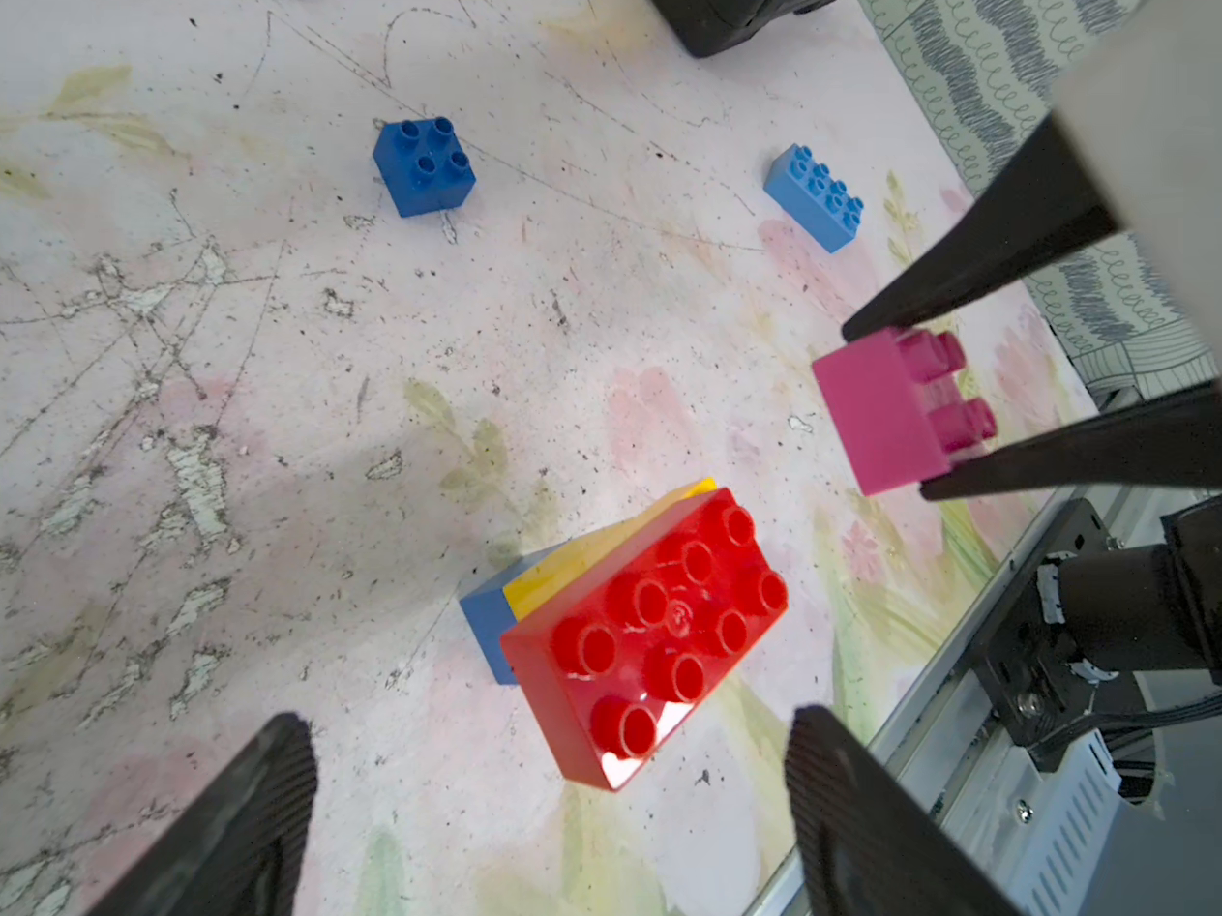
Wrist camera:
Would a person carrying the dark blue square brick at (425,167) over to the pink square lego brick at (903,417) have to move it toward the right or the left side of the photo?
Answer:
right
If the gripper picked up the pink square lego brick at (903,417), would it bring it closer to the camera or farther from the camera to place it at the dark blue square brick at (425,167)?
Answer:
farther
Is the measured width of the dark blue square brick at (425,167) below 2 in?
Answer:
yes
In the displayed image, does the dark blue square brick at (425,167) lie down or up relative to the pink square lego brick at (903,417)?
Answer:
up
